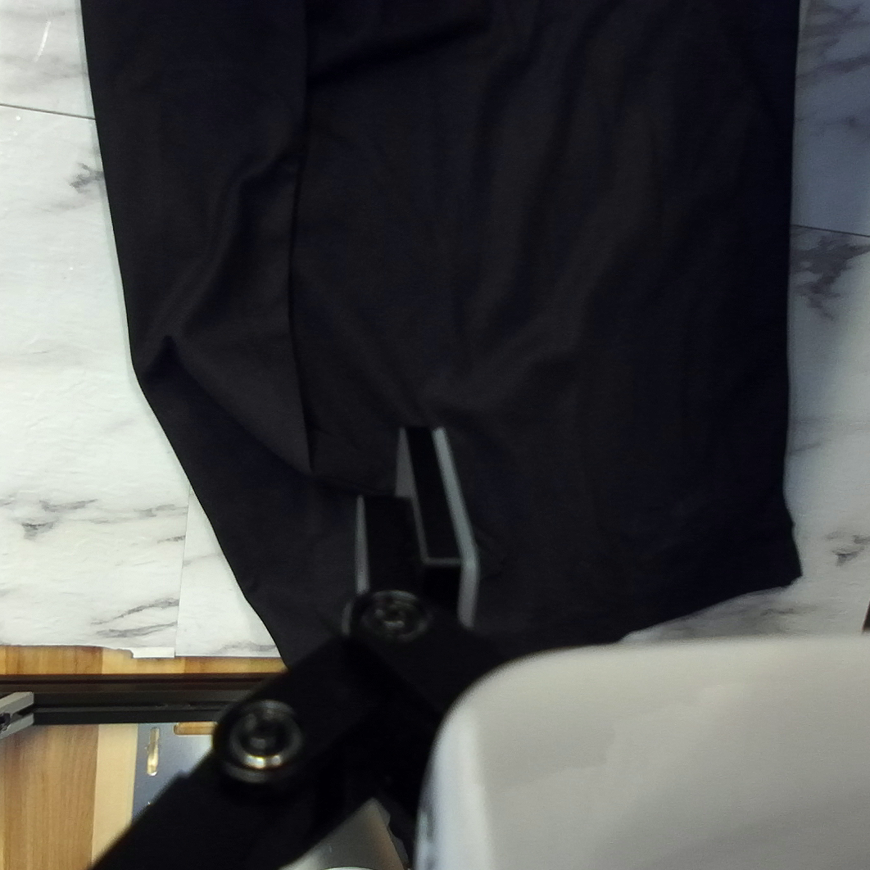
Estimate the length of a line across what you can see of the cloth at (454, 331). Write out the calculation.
Real size ≈ 37.7 cm
Opposite edges: (129, 331), (786, 331)
Apparent size = 786 - 129 = 657 px
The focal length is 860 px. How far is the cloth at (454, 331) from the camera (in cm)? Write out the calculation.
Depth = focal length × real size / apparent size = 860 × 37.7 / 657 = 49.3 cm
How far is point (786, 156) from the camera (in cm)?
47.8
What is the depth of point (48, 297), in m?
0.421
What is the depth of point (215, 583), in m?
0.477
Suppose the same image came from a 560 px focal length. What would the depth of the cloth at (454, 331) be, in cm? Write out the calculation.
Depth = focal length × real size / apparent size = 560 × 37.7 / 657 = 32.1 cm
